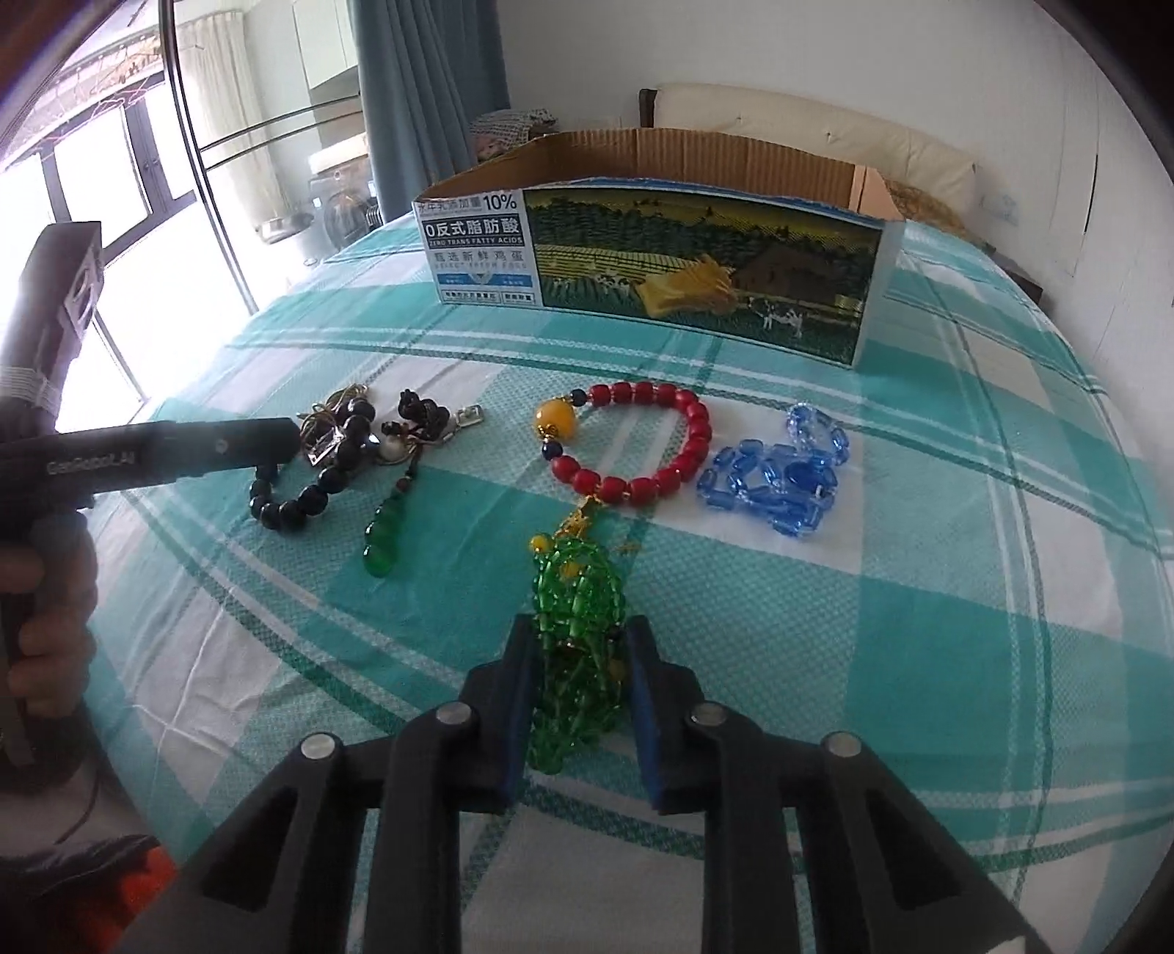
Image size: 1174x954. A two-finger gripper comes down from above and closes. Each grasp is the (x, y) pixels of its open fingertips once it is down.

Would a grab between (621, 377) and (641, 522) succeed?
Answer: No

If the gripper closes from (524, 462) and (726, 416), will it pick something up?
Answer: Yes

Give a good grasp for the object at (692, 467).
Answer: [[520, 448], [722, 416]]

